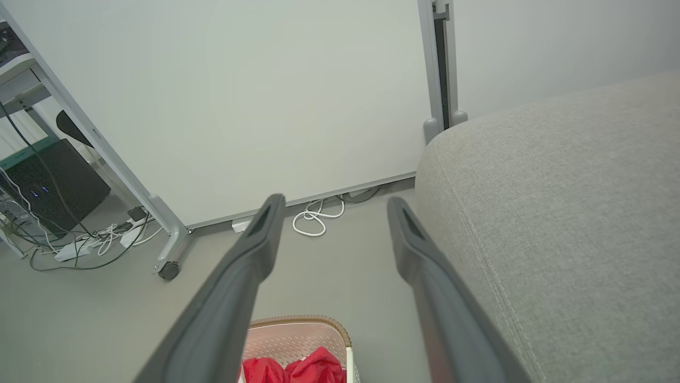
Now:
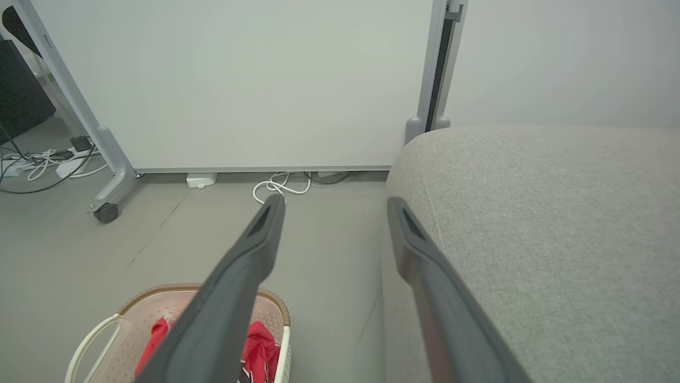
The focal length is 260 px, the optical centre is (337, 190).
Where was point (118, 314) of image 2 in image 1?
hidden
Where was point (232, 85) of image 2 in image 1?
[255, 133]
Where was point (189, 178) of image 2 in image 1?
[234, 225]
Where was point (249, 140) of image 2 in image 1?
[280, 177]
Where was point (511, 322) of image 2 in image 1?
[561, 300]
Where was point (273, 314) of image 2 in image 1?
[334, 338]
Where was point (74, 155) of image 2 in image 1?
[133, 225]
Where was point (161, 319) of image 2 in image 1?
hidden
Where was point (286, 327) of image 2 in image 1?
[348, 349]
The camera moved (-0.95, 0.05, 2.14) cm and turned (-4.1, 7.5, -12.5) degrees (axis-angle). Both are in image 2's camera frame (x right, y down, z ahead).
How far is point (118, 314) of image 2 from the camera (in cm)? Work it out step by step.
Same point in image 1: hidden, so can't triangulate
Depth ≈ 39.4 cm
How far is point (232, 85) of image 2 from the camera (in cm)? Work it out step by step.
Same point in image 1: (255, 133)
Lens distortion: small
Corrected for the turn = (255, 133) rotated by (4.1, -7.5, 12.5) degrees = (232, 88)
Disparity in y = 88 - 85 = 3 px, too small to triangulate
Depth ≈ 67.7 cm
